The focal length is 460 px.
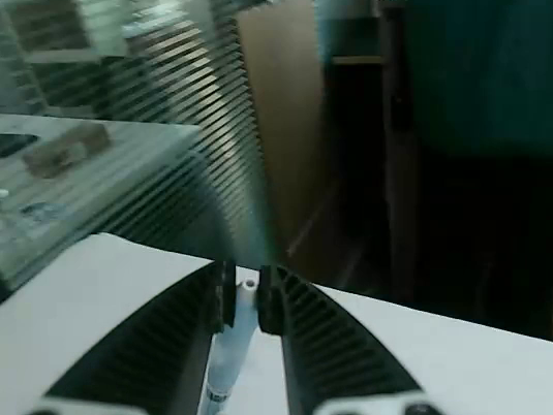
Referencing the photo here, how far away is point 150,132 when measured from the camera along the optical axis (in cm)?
98.1

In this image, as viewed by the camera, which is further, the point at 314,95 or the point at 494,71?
the point at 314,95

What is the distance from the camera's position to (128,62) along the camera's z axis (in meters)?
0.91

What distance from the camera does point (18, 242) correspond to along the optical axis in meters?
0.78

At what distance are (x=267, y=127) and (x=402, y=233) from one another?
495 millimetres

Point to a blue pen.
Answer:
[226, 364]

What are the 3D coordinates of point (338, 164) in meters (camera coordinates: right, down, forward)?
(0.237, -0.164, 1.781)

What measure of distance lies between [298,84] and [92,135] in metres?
0.74

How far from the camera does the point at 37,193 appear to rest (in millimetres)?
798

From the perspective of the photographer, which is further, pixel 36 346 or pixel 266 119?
pixel 266 119

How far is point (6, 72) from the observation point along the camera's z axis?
2.391 ft

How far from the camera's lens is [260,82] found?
126.9cm

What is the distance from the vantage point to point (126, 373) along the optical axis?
0.09 m

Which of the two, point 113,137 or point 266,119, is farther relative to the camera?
point 266,119

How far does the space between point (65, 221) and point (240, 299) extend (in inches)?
31.91

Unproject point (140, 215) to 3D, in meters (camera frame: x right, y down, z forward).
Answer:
(-0.287, 0.016, 0.980)

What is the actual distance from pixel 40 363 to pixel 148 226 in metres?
0.46

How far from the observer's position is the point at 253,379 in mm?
500
